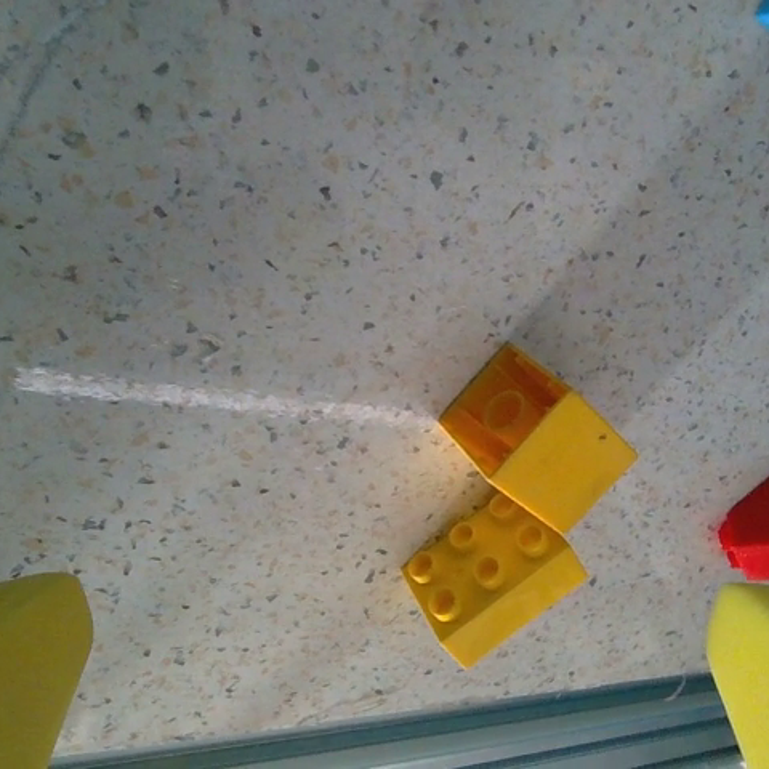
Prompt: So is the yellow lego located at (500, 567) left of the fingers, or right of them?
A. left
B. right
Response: B

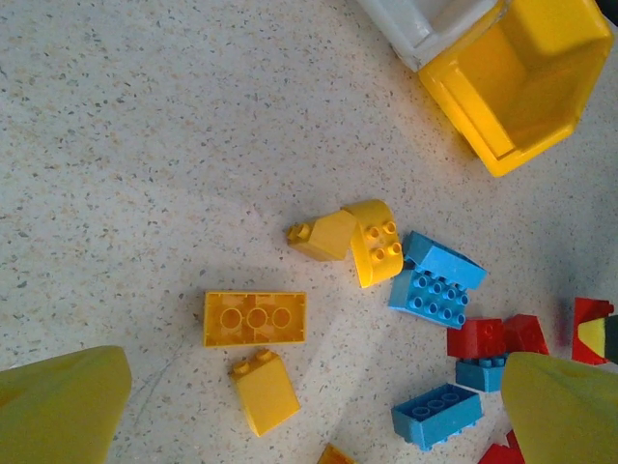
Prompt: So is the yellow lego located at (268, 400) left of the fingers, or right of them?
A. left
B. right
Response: A

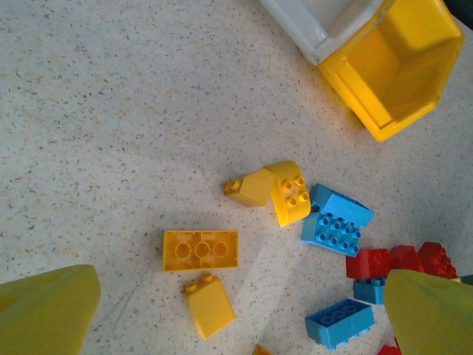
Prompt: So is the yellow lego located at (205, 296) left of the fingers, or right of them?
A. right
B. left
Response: B

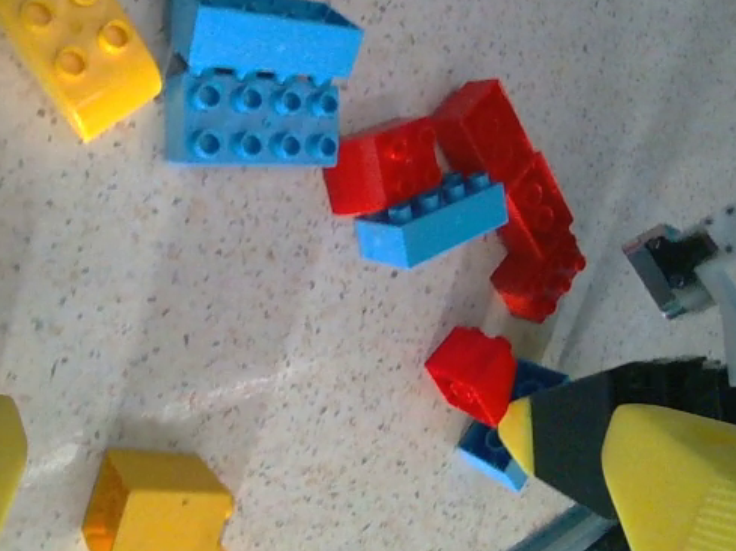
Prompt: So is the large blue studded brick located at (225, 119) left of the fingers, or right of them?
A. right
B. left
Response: B

